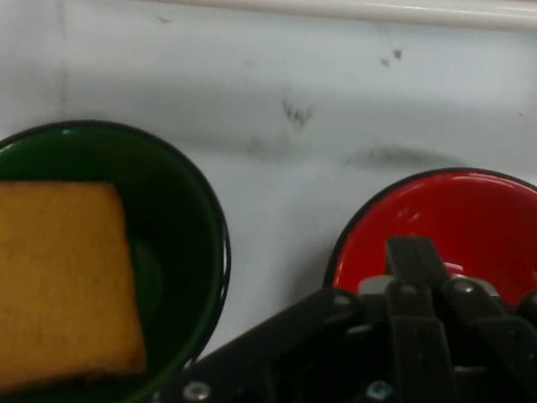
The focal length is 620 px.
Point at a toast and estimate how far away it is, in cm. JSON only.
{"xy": [52, 280], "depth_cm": 31.2}
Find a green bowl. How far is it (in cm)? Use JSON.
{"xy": [191, 219], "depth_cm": 33.8}
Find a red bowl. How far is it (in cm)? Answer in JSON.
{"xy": [490, 225], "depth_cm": 35.1}
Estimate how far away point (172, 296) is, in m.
0.35
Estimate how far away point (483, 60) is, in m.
0.44
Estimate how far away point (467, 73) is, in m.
0.43
